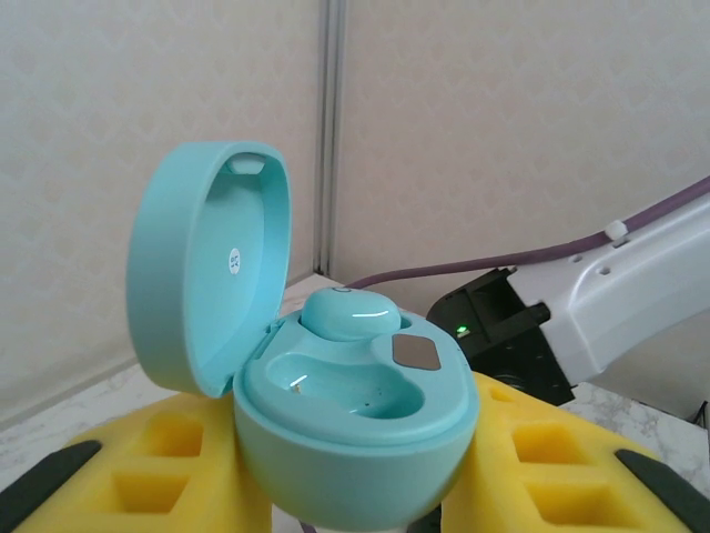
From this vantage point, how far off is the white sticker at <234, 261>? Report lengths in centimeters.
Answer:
about 8.9 centimeters
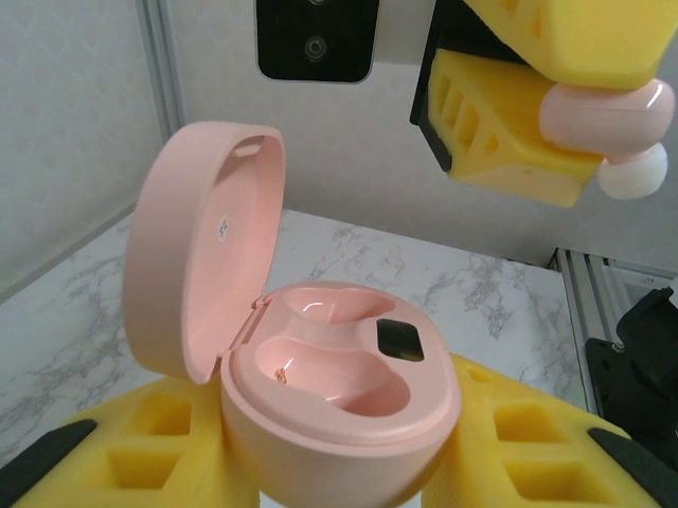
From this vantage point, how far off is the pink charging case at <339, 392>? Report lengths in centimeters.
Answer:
about 6.9 centimeters
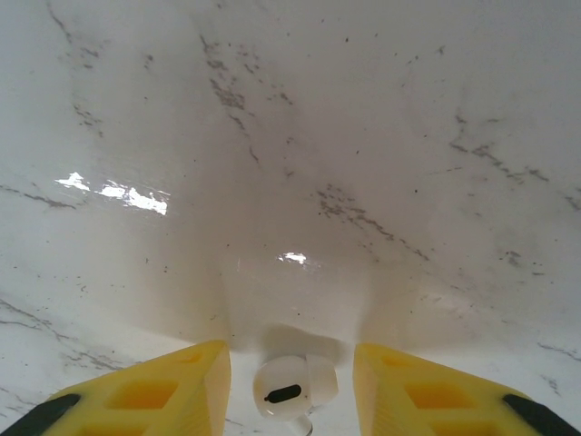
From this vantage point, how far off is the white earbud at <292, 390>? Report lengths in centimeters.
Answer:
about 8.6 centimeters
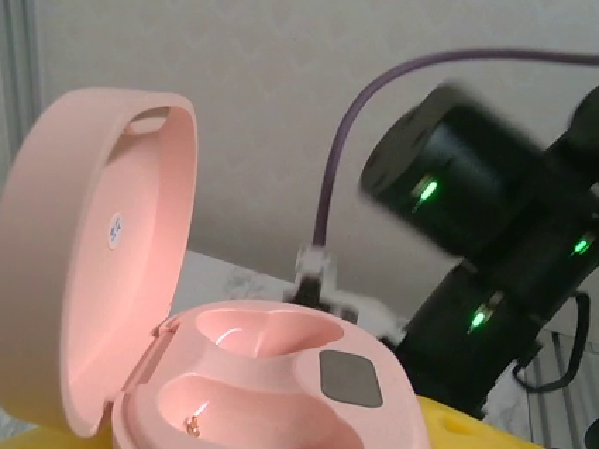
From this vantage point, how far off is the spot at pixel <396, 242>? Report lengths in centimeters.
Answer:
about 72.1 centimeters
